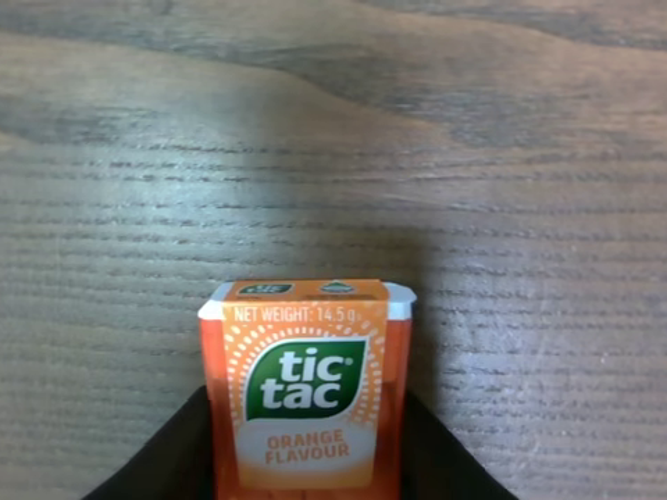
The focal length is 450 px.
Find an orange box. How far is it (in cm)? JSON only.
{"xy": [305, 339], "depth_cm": 7.7}
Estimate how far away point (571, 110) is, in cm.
8.6
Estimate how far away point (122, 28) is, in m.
0.09
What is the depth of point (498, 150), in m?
0.09
